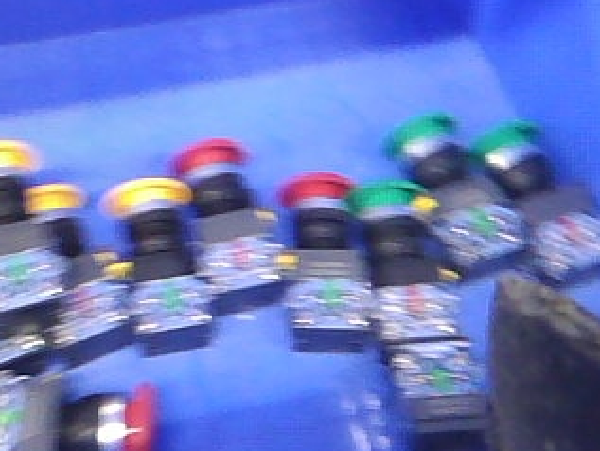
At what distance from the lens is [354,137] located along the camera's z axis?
48.7 centimetres

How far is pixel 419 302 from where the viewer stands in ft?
1.358

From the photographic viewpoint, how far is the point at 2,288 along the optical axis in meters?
0.362

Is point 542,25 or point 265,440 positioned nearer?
point 265,440

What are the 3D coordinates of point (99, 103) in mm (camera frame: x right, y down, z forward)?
(-105, -64, 477)

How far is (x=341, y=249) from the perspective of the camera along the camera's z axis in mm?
425

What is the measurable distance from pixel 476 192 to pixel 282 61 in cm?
13.1

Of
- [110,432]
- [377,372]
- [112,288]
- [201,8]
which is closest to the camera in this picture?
[110,432]

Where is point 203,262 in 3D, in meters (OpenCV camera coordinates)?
(-0.043, 0.017, 0.415)

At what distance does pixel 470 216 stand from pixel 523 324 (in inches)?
13.45

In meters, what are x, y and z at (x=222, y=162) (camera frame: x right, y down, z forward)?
(-0.036, -0.030, 0.438)

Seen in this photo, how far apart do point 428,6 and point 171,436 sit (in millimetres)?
286

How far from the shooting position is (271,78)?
1.639 feet

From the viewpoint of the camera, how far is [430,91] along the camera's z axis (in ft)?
1.665

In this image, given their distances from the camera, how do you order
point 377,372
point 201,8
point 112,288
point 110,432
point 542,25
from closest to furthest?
point 110,432 → point 112,288 → point 377,372 → point 542,25 → point 201,8

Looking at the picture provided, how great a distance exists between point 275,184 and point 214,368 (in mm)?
99

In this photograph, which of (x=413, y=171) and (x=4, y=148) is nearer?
(x=4, y=148)

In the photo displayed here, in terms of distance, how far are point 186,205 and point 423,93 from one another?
15.1 cm

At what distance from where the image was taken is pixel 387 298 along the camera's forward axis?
1.358 feet

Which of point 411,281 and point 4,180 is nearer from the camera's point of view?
point 4,180

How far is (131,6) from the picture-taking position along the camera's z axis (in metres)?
0.485

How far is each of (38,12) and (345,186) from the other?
0.185m

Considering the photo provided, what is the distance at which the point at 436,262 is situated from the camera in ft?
1.394
